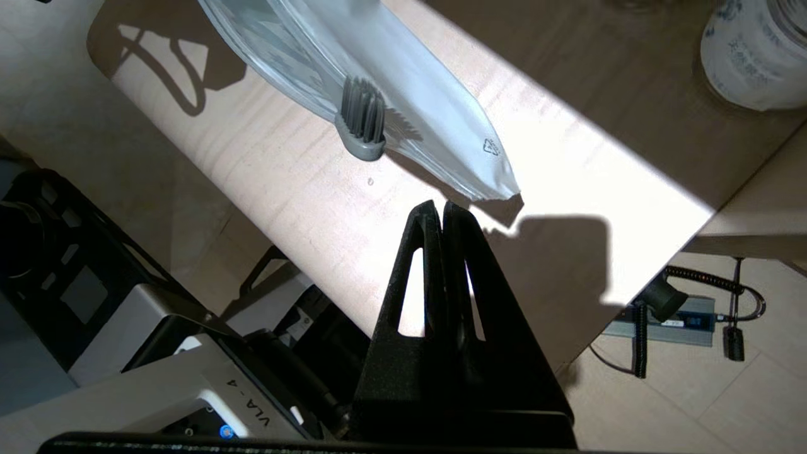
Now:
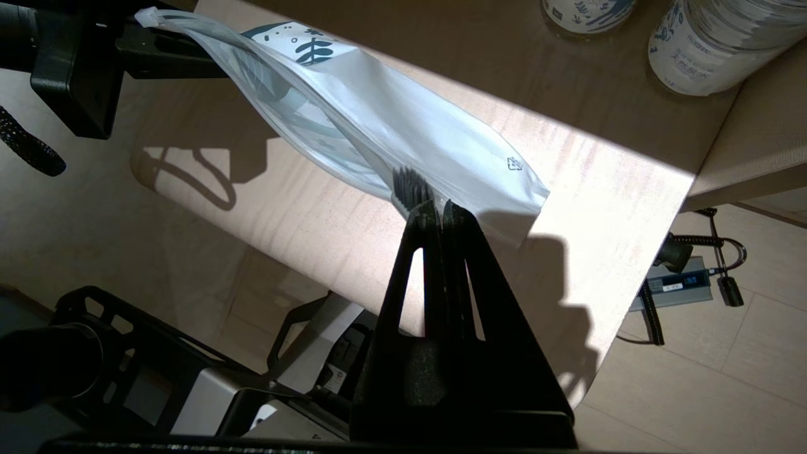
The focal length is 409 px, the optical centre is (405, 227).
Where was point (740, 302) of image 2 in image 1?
[740, 358]
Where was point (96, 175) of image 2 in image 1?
hidden
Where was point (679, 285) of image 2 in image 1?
[681, 323]
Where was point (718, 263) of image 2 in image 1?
[730, 311]
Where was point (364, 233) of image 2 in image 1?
[309, 183]
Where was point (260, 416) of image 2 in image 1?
[183, 346]
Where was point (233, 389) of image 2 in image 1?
[163, 313]
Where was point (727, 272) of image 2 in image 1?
[737, 323]
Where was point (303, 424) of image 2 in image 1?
[224, 366]
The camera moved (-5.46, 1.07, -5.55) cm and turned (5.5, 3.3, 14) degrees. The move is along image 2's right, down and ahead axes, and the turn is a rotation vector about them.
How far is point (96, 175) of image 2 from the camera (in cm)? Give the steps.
Match in image 1: hidden, so can't triangulate
Depth by eye ≈ 147.1 cm
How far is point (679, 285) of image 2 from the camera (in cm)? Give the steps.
Match in image 1: (681, 323)
Lens distortion: small
Corrected for the turn = (681, 323) rotated by (-5.5, -3.3, -14) degrees = (672, 294)
Shift in y = 294 - 285 = 9 px, too small to triangulate
Depth by eye ≈ 96.4 cm
